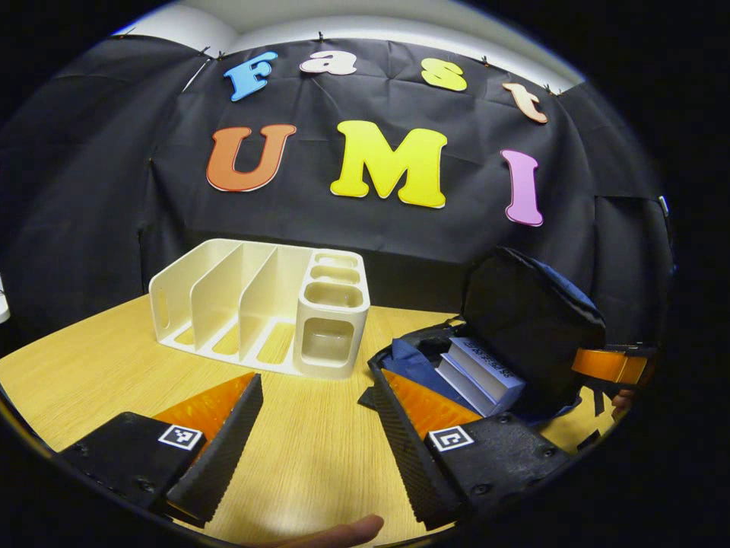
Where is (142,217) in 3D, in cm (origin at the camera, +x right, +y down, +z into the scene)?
(-78.5, -24.5, 56.4)

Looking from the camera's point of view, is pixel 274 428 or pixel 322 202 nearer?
pixel 274 428

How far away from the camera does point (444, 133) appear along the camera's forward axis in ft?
2.045

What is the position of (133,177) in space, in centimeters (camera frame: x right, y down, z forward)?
(-79.2, -40.7, 47.8)

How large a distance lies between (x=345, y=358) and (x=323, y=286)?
0.423 ft

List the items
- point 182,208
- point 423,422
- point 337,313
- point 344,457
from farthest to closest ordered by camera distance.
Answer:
point 182,208 > point 337,313 > point 344,457 > point 423,422

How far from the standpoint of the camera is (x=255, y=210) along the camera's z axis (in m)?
0.643

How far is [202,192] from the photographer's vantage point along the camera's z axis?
23.97 inches

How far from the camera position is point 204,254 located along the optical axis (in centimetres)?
42.5

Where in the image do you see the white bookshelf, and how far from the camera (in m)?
[258,304], 0.391 m

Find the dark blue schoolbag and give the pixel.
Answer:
(524, 320)

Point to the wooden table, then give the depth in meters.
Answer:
(311,456), 0.173 meters

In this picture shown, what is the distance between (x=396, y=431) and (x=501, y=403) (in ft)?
0.809

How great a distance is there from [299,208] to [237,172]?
0.256m

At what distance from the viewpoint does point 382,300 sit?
2.371 ft

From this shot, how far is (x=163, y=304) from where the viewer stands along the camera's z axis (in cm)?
30.1

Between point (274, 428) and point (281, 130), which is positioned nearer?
point (274, 428)

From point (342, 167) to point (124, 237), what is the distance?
2.639 feet

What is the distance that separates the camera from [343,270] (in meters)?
0.415

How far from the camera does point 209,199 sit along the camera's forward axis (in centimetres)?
61.6
